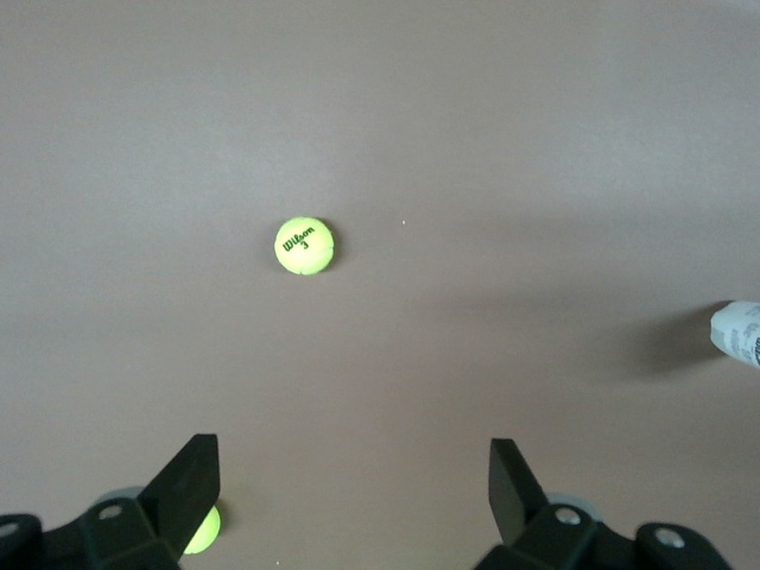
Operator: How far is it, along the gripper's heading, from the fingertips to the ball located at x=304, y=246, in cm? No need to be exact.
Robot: 37 cm ahead.
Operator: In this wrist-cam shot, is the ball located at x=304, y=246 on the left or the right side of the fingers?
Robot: Left, no doubt.
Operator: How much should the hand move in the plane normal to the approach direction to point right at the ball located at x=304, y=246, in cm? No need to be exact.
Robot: Move the gripper 8 cm to the left and 8 cm up.
